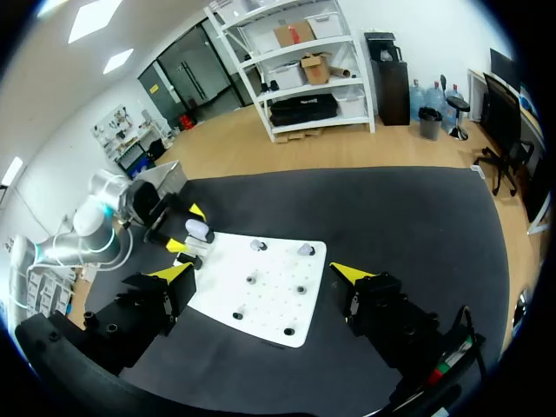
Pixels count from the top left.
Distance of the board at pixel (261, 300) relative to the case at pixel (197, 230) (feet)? 0.6
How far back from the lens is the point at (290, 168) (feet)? 5.4
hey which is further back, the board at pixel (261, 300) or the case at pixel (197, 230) case
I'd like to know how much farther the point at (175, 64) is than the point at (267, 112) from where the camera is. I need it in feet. 3.6
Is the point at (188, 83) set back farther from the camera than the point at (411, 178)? yes
